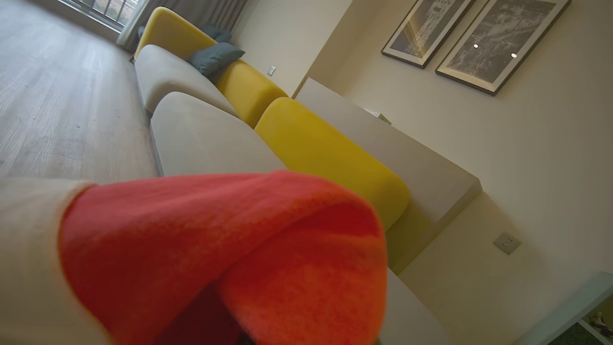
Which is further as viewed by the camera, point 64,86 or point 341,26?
point 341,26

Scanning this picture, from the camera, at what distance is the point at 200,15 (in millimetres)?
2716

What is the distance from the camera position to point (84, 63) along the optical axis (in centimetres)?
164.5

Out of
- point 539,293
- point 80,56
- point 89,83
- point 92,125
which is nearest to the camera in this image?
point 539,293

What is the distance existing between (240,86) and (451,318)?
194.4cm

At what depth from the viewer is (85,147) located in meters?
0.994

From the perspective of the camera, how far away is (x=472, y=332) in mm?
1034

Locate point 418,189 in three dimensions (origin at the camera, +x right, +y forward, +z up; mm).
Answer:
(526, 1097, -80)

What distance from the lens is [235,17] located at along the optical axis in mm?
2931

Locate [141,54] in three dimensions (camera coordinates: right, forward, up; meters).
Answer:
(-1.345, 1.896, 0.959)

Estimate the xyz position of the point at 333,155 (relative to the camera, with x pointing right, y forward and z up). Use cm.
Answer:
(13.1, 111.5, 7.7)

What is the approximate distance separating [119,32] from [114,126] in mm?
2065

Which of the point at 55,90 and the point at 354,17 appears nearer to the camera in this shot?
the point at 55,90

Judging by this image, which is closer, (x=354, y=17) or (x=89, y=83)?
(x=89, y=83)

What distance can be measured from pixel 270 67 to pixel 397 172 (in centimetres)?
164.1

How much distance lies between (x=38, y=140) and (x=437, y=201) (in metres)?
1.637

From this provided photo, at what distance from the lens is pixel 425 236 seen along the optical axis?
1030 mm

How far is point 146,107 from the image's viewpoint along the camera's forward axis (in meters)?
1.388

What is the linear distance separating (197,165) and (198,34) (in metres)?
1.941

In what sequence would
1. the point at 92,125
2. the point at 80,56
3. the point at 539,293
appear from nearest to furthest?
the point at 539,293
the point at 92,125
the point at 80,56

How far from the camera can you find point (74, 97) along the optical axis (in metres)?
1.237

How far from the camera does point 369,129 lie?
134.3cm

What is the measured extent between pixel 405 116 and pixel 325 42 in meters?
0.863
